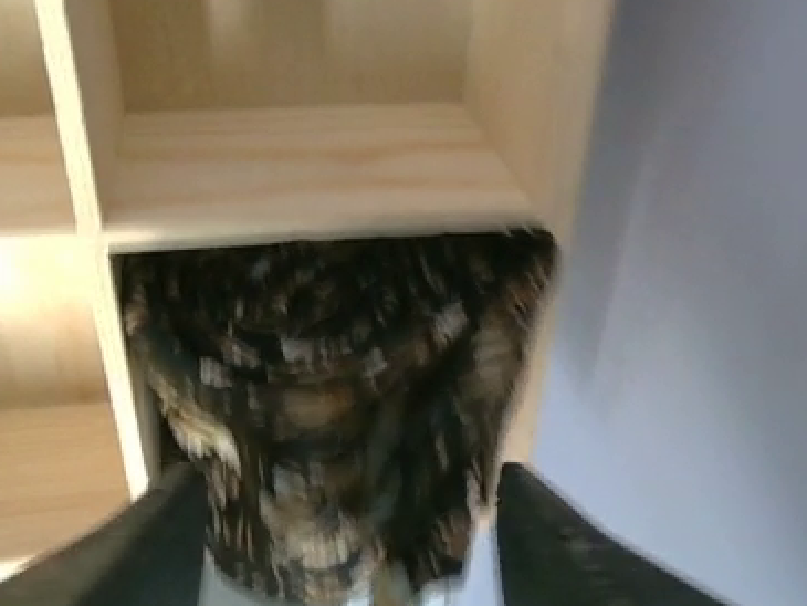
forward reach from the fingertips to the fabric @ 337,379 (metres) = 0.013
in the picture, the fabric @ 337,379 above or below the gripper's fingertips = above
